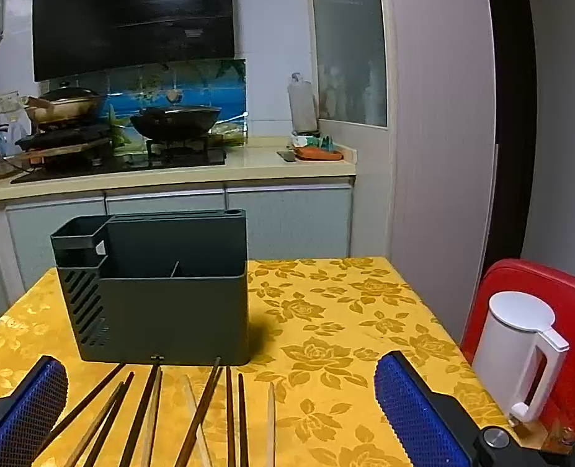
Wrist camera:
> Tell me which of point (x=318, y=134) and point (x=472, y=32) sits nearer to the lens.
point (x=472, y=32)
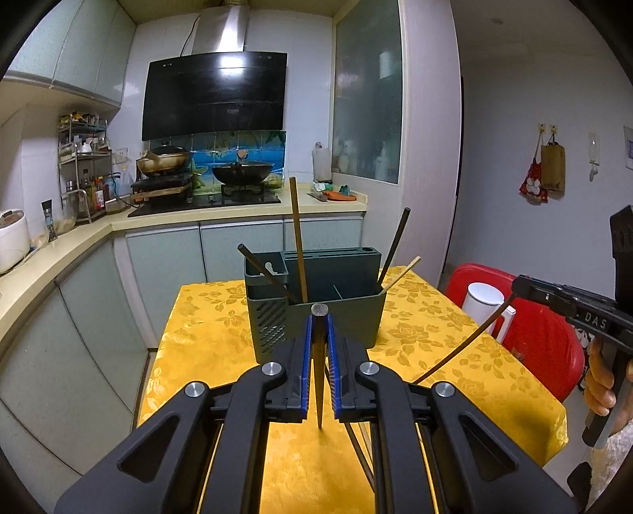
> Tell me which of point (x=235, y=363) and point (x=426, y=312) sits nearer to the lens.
point (x=235, y=363)
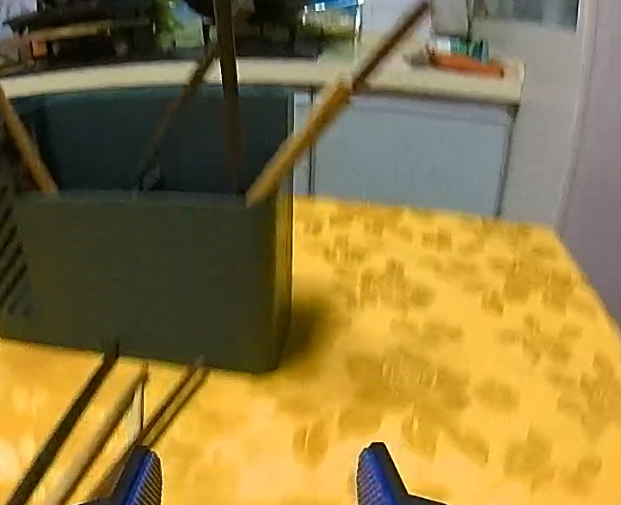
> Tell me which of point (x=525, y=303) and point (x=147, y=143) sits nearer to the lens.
point (x=147, y=143)
